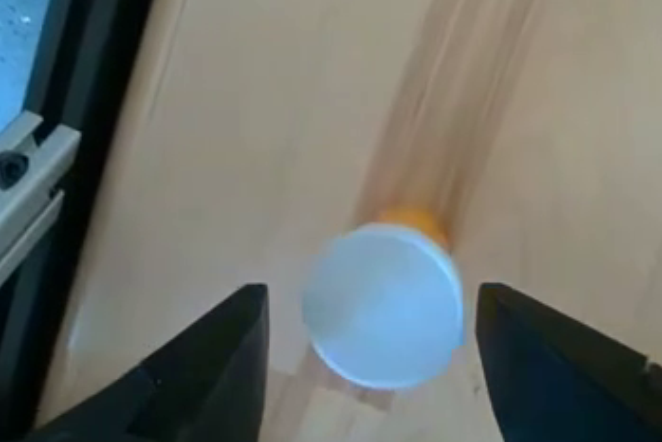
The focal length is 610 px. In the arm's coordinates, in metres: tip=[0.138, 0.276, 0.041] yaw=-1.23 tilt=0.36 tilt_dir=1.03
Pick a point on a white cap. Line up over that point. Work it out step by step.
White cap: at (382, 302)
Going straight down, the gripper lands at: (388, 304)
Error right in the image ≈ 0.001 m
Error up in the image ≈ 0.002 m
Image right, in the arm's axes = (cos(yaw), sin(yaw)) = (cos(-1.23), sin(-1.23)) = (0.334, -0.942)
Image up, in the arm's axes = (-sin(yaw), cos(yaw)) = (0.942, 0.334)
Move = error right × image right + error up × image up = 0.001 × (0.334, -0.942) + 0.002 × (0.942, 0.334) = (0.002, 0.000) m
New position = tip + move = (0.138, 0.276) + (0.002, 0.000) = (0.140, 0.276) m
Distance to move = √(0.002² + 0.000²) = 0.002 m
Lined up to begin with (within 0.02 m)? 0.002 < 0.02, so yes
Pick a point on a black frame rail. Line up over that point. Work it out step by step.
Black frame rail: at (101, 73)
Going straight down, the gripper lands at: (388, 304)
Error right in the image ≈ -0.086 m
Error up in the image ≈ 0.048 m
Image right, in the arm's axes = (cos(yaw), sin(yaw)) = (cos(-1.23), sin(-1.23)) = (0.334, -0.942)
Image up, in the arm's axes = (-sin(yaw), cos(yaw)) = (0.942, 0.334)
Move = error right × image right + error up × image up = -0.086 × (0.334, -0.942) + 0.048 × (0.942, 0.334) = (0.016, 0.097) m
New position = tip + move = (0.138, 0.276) + (0.016, 0.097) = (0.154, 0.373) m
Distance to move = √(0.016² + 0.097²) = 0.098 m
Lined up to begin with (within 0.02 m)? 0.098 ≥ 0.02, so no
